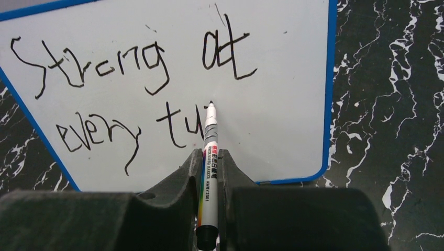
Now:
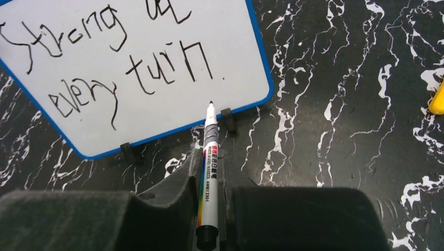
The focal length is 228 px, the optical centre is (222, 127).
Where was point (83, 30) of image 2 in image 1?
[116, 64]
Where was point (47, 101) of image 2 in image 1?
[53, 130]
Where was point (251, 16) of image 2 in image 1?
[327, 82]
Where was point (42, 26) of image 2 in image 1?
[66, 50]
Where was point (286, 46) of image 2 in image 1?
[340, 104]
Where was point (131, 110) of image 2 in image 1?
[154, 158]
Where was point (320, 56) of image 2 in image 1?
[380, 125]
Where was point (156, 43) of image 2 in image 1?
[203, 95]
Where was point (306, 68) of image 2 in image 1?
[362, 136]
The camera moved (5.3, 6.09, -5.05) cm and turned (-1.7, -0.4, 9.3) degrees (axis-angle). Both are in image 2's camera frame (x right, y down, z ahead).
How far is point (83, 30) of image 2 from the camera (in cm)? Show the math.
Same point in image 1: (116, 64)
Lens distortion: small
With the camera's turn undone = (116, 64) rotated by (1.7, 0.4, -9.3) degrees = (108, 75)
Parallax in y = 75 - 30 = 45 px
Pixels from centre = 75 - 127 = -52 px
Depth = (focal length * move down - pixels from centre * move ahead) / parallax = (228 * 6.09 - (-52) * (-5.05)) / 45 = (1388.52 - 262.6) / 45 = 1125.92 / 45 = 25.0 cm
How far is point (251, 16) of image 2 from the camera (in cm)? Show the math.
Same point in image 1: (327, 82)
Lens distortion: small
With the camera's turn undone = (327, 82) rotated by (1.7, 0.4, -9.3) degrees = (320, 58)
Parallax in x = 320 - 251 = 69 px
Pixels from centre = 320 - 222 = 98 px
Depth = (focal length * move right - pixels from centre * move ahead) / parallax = (228 * 5.3 - 98 * (-5.05)) / 69 = (1208.4 - (-494.9)) / 69 = 1703.3 / 69 = 24.7 cm
